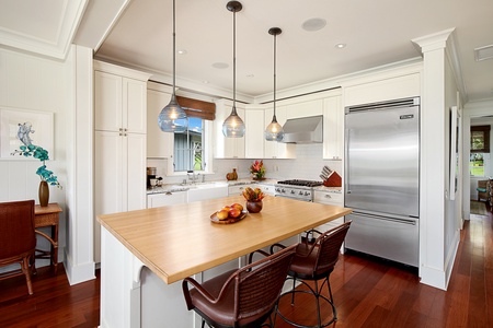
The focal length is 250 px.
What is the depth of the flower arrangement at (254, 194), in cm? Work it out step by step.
Edge pixels: (242, 193), (264, 195)
Actual size ≈ 20.5 cm
Size in the image = √((264 - 242)² + (195 - 193)²) = 22 px
Depth = focal length × actual size / size in the image = 250 × 20.5 / 22 = 233.0 cm
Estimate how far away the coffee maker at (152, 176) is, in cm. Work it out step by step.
Edge pixels: (149, 166), (149, 188)
Actual size ≈ 33.8 cm
Size in the image = 188 - 166 = 22 px
Depth = focal length × actual size / size in the image = 250 × 33.8 / 22 = 384.1 cm
